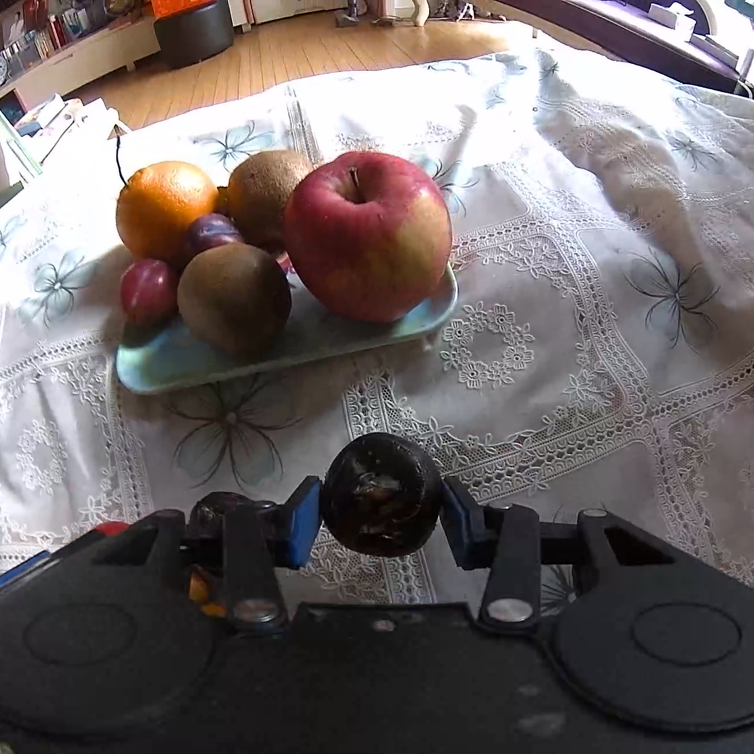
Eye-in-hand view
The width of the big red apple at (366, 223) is 7.0cm.
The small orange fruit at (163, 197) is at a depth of 20.6cm.
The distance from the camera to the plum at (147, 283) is 20.8cm.
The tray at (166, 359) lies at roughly 21.4cm from the camera.
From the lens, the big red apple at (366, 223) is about 15.9cm away.
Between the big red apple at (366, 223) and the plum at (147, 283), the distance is 13.3cm.
